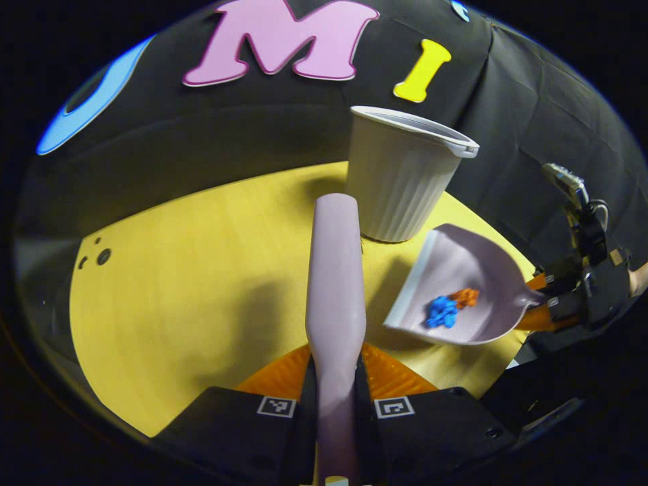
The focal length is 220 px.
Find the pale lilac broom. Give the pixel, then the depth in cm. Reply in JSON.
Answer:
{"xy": [336, 284], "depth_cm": 11.9}

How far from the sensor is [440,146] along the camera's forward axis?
0.23 m

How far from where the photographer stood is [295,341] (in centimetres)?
24.1

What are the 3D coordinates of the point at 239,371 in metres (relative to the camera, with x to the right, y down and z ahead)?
(-0.105, 0.174, 0.202)

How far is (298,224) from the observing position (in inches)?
15.48

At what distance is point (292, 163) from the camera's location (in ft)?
1.68

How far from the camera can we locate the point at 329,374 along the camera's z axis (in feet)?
0.30

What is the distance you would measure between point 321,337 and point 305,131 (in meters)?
0.48

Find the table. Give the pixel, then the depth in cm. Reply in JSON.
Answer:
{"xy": [177, 284], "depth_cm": 27.0}

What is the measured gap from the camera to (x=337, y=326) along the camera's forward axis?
0.346 feet

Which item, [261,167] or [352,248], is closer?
[352,248]

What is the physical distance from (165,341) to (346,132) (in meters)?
0.62

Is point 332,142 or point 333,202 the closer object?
point 333,202

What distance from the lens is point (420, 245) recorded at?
39.7 cm

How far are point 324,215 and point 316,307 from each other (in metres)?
0.07

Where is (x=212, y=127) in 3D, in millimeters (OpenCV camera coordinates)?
(-227, -262, 335)

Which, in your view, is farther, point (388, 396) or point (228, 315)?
point (228, 315)

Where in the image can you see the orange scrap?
[466,296]

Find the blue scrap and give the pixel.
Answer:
(443, 312)

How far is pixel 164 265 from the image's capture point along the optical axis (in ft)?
0.95

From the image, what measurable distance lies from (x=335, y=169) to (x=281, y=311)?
45.0cm
